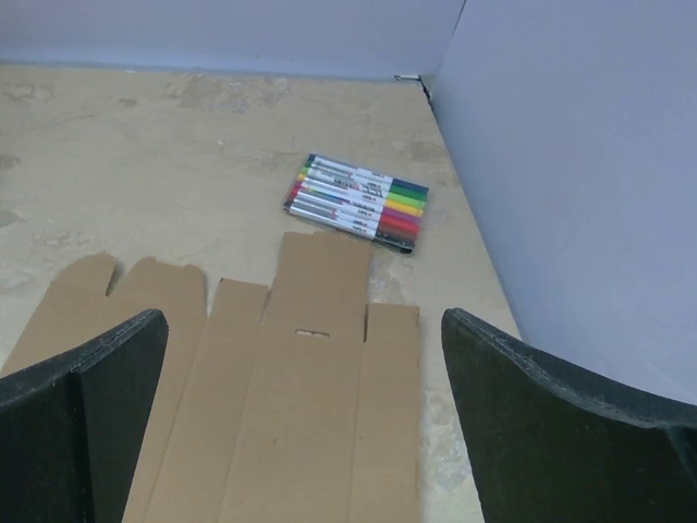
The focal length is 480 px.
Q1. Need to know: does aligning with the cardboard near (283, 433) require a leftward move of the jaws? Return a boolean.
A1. true

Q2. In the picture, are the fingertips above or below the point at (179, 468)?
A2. The fingertips appear above the point at (179, 468) in the picture.

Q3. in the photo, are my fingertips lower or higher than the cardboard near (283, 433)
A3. In the photo, the fingertips appear higher than the cardboard near (283, 433).

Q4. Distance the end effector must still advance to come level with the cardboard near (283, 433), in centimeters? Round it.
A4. Around 5 cm forward.

